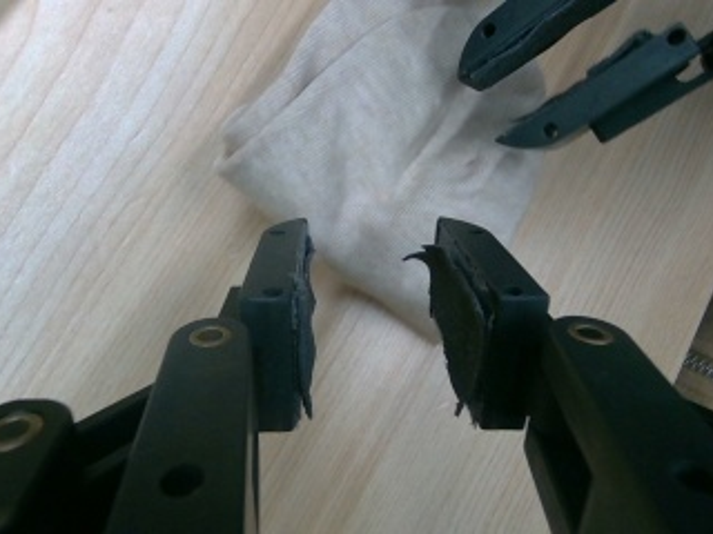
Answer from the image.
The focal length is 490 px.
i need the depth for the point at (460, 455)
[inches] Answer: Around 5.9 in.
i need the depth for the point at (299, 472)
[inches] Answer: Around 5.5 in.
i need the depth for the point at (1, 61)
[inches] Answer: Around 5.1 in.
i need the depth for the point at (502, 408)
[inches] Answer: Around 3.3 in.
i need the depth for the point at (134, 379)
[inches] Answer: Around 5.1 in.
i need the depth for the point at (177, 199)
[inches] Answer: Around 5.4 in.
